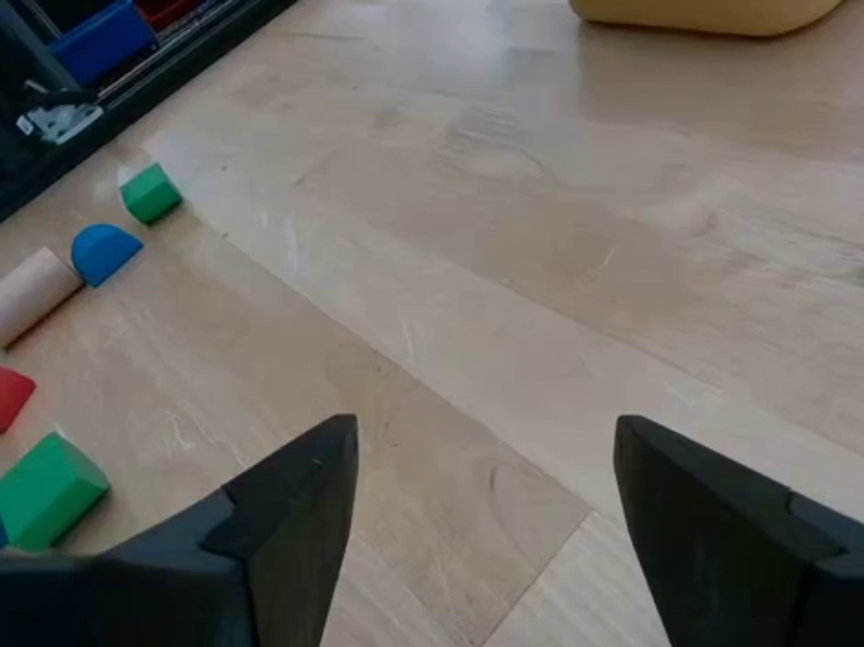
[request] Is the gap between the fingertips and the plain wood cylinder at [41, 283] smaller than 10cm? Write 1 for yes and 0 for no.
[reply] 0
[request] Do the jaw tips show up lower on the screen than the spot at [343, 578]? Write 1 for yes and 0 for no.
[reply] 0
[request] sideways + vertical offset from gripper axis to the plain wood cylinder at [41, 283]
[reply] left by 23.5cm / down by 3.8cm
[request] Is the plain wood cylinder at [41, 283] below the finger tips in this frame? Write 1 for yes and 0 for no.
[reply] 0
